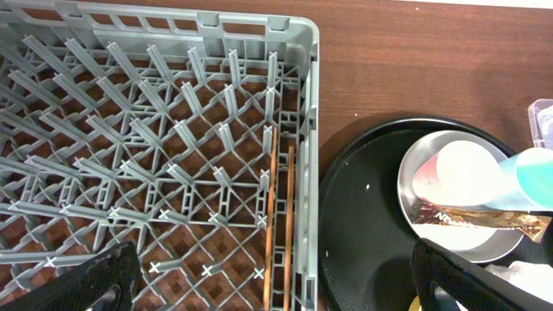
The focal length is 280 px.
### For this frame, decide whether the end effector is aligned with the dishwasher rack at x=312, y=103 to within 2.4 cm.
no

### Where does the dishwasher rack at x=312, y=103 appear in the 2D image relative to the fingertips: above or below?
above

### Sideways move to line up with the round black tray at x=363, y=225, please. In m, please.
0.122 m to the right

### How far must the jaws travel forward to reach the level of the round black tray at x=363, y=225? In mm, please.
around 239 mm

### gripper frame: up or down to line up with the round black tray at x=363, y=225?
down

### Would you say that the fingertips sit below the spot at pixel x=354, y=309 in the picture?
no

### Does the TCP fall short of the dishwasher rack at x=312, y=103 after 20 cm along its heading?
yes

